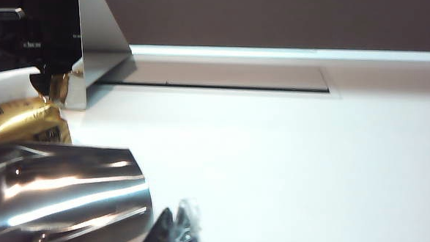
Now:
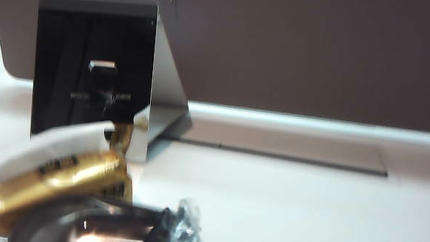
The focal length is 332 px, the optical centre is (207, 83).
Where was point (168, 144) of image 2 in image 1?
[110, 89]
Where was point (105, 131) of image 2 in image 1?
[31, 77]
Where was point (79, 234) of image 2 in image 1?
[11, 181]
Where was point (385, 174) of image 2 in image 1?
[327, 91]
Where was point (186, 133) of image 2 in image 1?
[130, 76]
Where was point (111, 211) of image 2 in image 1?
[45, 155]
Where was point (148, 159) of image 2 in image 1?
[88, 105]
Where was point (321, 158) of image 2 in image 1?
[266, 84]
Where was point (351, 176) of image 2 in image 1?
[295, 96]
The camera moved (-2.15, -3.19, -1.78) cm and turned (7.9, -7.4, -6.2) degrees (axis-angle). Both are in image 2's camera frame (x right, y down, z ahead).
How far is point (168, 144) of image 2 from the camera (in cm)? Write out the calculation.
Same point in image 1: (110, 89)
Lens distortion: small
Without the rotation = (110, 89) rotated by (-7.9, 7.4, 6.2) degrees = (152, 126)
Parallax in y = 126 - 144 = -18 px
Pixels from centre = 126 - 83 = 43 px
Depth = (focal length * move down - pixels from centre * move ahead) / parallax = (332 * (-3.19) - 43 * (-1.78)) / (-18) = (-1059.08 - (-76.54)) / (-18) = -982.54 / (-18) = 54.6 cm
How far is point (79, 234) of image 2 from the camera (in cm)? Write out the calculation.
Same point in image 1: (11, 181)
Lens distortion: small
Without the rotation = (11, 181) rotated by (-7.9, 7.4, 6.2) degrees = (46, 205)
Parallax in x = 46 - 79 = -33 px
Pixels from centre = 46 - 207 = -161 px
Depth = (focal length * move right - pixels from centre * move ahead) / parallax = (332 * (-2.15) - (-161) * (-1.78)) / (-33) = (-713.8 - 286.58) / (-33) = -1000.38 / (-33) = 30.3 cm
